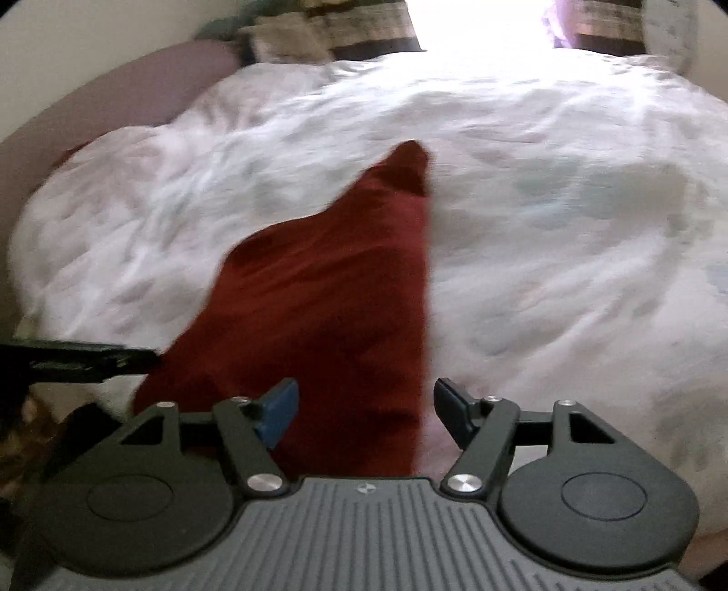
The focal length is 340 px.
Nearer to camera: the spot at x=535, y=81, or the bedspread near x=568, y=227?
Should be the bedspread near x=568, y=227.

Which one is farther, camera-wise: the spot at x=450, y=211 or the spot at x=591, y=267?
The spot at x=450, y=211 is the farther one.

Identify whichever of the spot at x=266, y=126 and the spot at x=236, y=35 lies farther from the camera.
The spot at x=236, y=35 lies farther out.

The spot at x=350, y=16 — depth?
Depth: 1443 mm.

